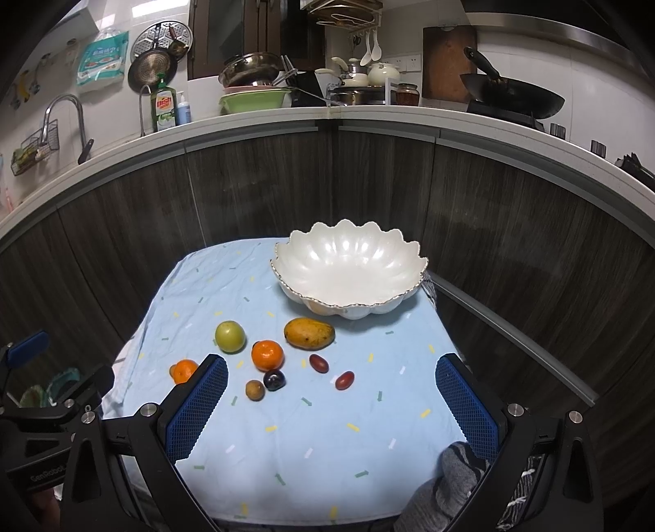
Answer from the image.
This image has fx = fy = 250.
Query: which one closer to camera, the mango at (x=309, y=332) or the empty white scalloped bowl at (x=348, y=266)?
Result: the mango
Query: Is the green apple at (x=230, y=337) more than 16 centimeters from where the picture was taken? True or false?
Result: true
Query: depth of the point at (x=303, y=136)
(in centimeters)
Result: 66.3 centimeters
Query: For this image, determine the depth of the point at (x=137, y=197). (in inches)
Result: 18.7 inches
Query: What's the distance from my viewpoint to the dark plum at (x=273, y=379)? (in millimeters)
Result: 304 millimeters
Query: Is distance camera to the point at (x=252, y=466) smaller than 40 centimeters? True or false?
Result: true
